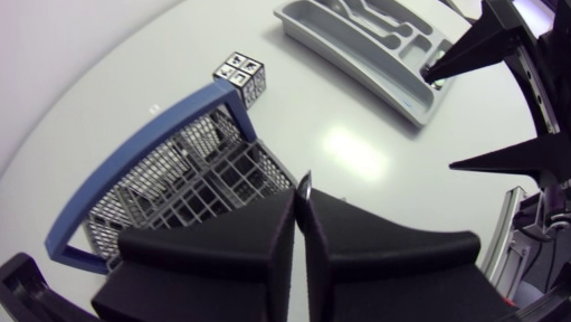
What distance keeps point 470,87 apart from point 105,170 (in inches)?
25.24

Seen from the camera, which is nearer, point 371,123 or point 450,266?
point 450,266

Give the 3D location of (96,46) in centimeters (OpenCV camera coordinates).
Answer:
(-46.9, -25.6, 44.3)

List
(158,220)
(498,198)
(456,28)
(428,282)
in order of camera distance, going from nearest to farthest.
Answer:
(428,282)
(158,220)
(498,198)
(456,28)

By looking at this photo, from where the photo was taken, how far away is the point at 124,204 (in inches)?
8.80

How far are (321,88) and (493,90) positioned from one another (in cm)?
44.5

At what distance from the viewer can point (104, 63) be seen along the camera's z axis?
1.503 ft

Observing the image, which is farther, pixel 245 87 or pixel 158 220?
pixel 245 87

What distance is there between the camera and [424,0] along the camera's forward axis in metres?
0.580

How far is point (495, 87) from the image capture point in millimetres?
449

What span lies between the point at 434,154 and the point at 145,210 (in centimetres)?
42.6

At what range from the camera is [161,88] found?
16.82 inches

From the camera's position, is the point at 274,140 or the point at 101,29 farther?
the point at 101,29

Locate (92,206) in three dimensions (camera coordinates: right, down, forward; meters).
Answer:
(-0.129, 0.035, 0.132)

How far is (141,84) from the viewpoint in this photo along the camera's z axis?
1.419ft

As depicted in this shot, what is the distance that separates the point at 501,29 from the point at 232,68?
35.2 cm

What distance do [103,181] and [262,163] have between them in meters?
0.152

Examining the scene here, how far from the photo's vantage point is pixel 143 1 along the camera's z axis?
0.466 meters

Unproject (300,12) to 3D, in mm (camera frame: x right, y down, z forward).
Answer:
(29, -316, 477)

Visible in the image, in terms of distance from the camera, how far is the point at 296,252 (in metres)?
0.324

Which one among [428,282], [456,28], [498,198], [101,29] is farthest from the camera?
[456,28]

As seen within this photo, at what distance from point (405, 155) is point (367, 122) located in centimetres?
8.5

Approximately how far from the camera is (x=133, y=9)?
0.460m
